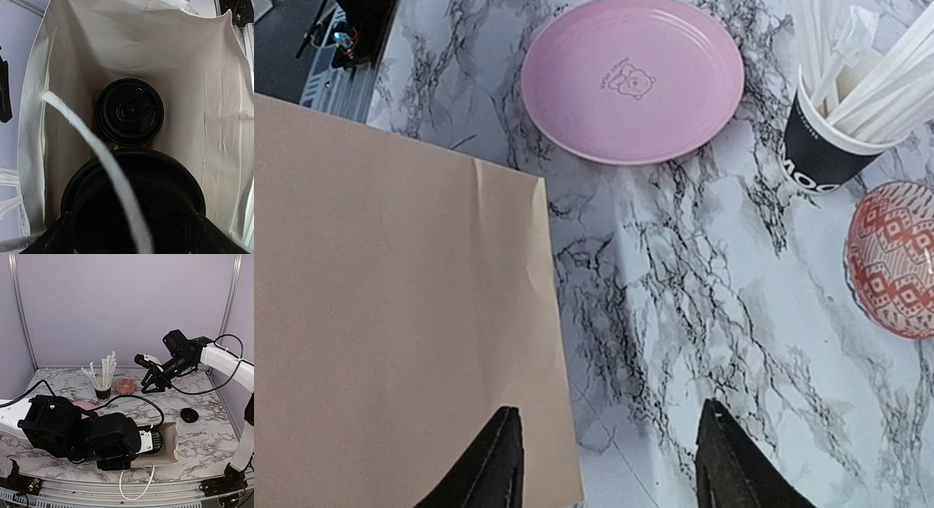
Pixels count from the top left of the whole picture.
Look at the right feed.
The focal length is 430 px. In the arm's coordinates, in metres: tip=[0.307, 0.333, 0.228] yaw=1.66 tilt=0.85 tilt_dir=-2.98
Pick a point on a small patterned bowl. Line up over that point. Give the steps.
Small patterned bowl: at (910, 258)
Spot straight below the gripper: (632, 395)
Error right in the image ≈ 0.234 m
Error up in the image ≈ 0.086 m
Image right, in the arm's axes = (cos(yaw), sin(yaw)) = (cos(1.66), sin(1.66)) = (-0.089, 0.996)
Image up, in the arm's axes = (-sin(yaw), cos(yaw)) = (-0.996, -0.089)
Move = error right × image right + error up × image up = 0.234 × (-0.089, 0.996) + 0.086 × (-0.996, -0.089) = (-0.106, 0.225) m
Target = tip + move = (0.307, 0.333) + (-0.106, 0.225) = (0.201, 0.558) m
Distance to move = √((-0.106)² + 0.225²) = 0.249 m
Already lined up (within 0.02 m)? 0.249 ≥ 0.02, so no
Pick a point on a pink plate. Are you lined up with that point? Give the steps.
Pink plate: at (631, 76)
Spot straight below the gripper: (632, 395)
Error right in the image ≈ 0.008 m
Error up in the image ≈ 0.273 m
Image right, in the arm's axes = (cos(yaw), sin(yaw)) = (cos(1.66), sin(1.66)) = (-0.089, 0.996)
Image up, in the arm's axes = (-sin(yaw), cos(yaw)) = (-0.996, -0.089)
Move = error right × image right + error up × image up = 0.008 × (-0.089, 0.996) + 0.273 × (-0.996, -0.089) = (-0.273, -0.016) m
Target = tip + move = (0.307, 0.333) + (-0.273, -0.016) = (0.034, 0.317) m
Distance to move = √((-0.273)² + (-0.016)²) = 0.273 m
Lined up (within 0.02 m)? 0.273 ≥ 0.02, so no
